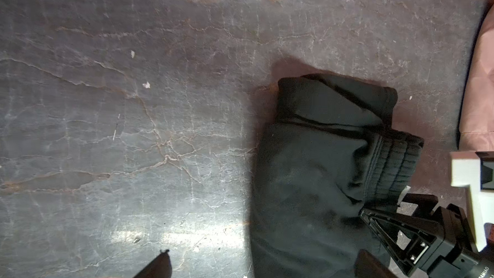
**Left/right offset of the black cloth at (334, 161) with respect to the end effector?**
right: 8.4 cm

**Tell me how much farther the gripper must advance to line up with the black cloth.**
12.7 cm

